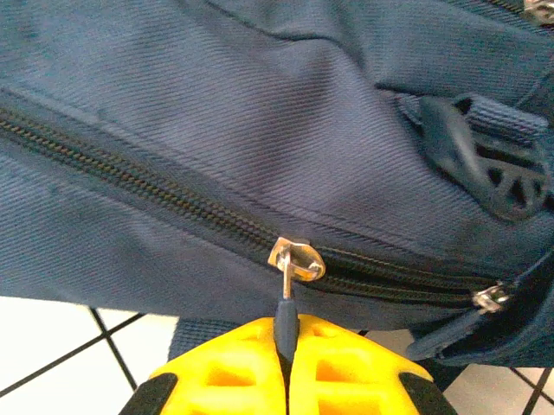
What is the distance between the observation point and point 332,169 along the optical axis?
0.088 m

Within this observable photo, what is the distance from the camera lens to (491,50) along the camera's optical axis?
10.1 centimetres

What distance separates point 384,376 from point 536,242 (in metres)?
0.065

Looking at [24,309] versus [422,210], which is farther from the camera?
[24,309]

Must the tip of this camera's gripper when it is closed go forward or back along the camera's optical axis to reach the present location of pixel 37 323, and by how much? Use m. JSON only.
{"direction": "forward", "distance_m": 0.115}

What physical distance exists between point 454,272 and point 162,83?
0.093 meters

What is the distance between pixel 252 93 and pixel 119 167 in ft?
0.120

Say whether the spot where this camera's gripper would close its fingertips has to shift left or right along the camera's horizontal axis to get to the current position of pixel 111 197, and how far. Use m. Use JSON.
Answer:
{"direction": "left", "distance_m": 0.043}

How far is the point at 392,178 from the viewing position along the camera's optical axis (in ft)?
0.289

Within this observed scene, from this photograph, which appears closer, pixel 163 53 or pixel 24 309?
pixel 163 53

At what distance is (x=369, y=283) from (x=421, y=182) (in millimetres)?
31

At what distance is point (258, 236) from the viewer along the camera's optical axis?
8.7 cm

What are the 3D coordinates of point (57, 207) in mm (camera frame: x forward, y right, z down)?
(85, -55, -1)

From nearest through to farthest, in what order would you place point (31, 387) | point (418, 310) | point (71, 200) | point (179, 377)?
point (179, 377) < point (71, 200) < point (418, 310) < point (31, 387)

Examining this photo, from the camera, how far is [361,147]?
89 millimetres

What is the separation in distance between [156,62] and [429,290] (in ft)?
0.314

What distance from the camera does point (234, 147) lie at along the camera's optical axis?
0.083m

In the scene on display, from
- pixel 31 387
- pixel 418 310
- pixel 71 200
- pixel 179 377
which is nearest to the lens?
pixel 179 377

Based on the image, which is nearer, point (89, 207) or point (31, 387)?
point (89, 207)

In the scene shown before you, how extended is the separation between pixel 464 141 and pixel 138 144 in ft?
0.259

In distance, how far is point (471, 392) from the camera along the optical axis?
8.59 inches

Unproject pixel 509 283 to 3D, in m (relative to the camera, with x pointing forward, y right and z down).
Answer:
(0.099, 0.068, 0.021)

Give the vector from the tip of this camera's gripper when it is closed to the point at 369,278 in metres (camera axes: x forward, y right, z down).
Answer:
(0.003, 0.024, -0.015)

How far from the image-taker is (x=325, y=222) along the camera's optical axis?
3.43 inches

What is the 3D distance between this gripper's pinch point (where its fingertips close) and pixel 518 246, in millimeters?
70

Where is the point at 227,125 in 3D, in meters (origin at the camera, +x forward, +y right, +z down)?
(0.083, -0.012, -0.021)

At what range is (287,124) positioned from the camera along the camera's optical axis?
0.284 feet
